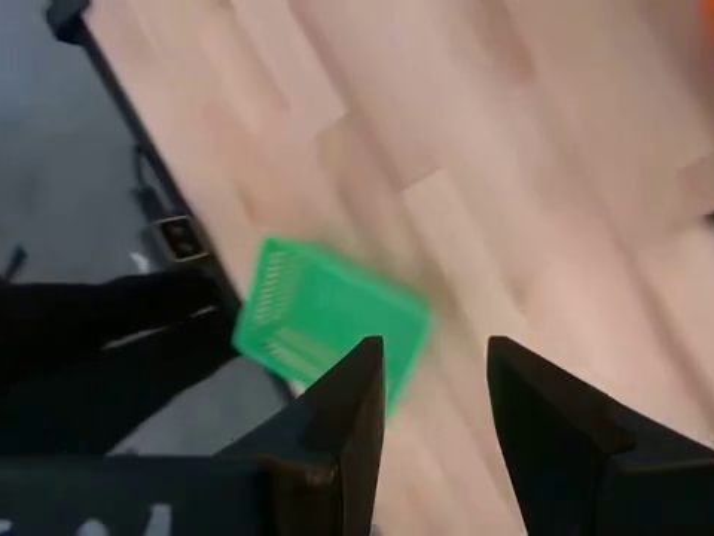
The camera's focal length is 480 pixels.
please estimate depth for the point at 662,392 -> 342 millimetres
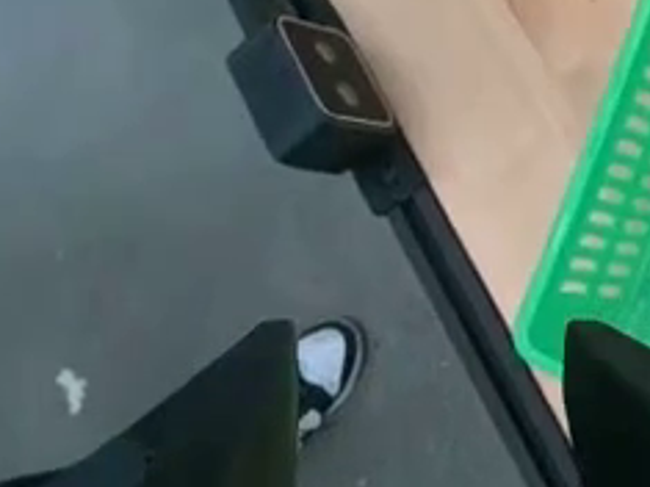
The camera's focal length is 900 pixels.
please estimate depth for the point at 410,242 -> 326 millimetres
